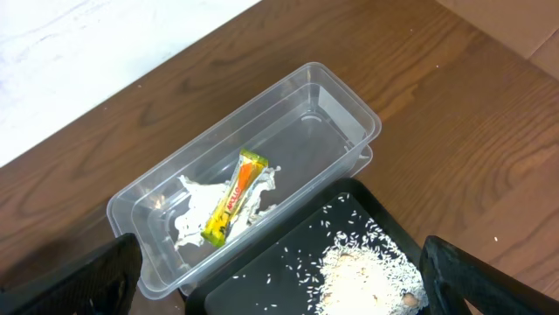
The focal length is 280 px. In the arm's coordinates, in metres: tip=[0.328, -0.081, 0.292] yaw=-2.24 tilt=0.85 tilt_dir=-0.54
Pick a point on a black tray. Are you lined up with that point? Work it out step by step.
Black tray: pixel (230, 296)
Where the gripper would land if lowered straight down: (312, 276)
Error right in the picture ≈ -0.108 m
Error up in the picture ≈ -0.024 m
Picture right, in the arm's axes = (cos(yaw), sin(yaw)) = (cos(-2.24), sin(-2.24)) = (-0.620, -0.784)
Picture up, in the arm's axes = (-sin(yaw), cos(yaw)) = (0.784, -0.620)
Move = error right × picture right + error up × picture up = -0.108 × (-0.620, -0.784) + (-0.024) × (0.784, -0.620) = (0.048, 0.100) m
New position = tip + move = (0.328, -0.081) + (0.048, 0.100) = (0.376, 0.019) m
Length of the move = √(0.048² + 0.100²) = 0.111 m
Lined up (within 0.02 m)? 0.111 ≥ 0.02, so no
